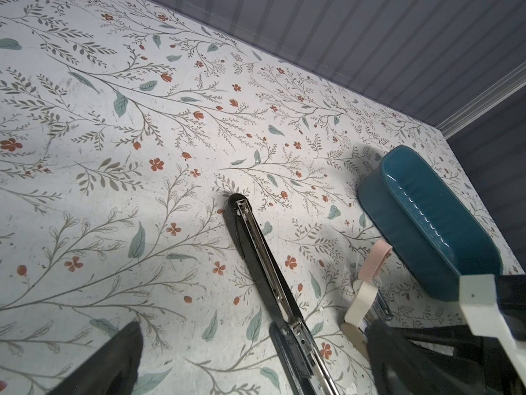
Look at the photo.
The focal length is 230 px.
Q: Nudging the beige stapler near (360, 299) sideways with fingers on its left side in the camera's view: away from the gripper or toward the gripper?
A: away from the gripper
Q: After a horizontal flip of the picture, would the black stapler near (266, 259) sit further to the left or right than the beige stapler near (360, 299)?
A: right
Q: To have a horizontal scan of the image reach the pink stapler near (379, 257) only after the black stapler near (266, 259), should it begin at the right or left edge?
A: left
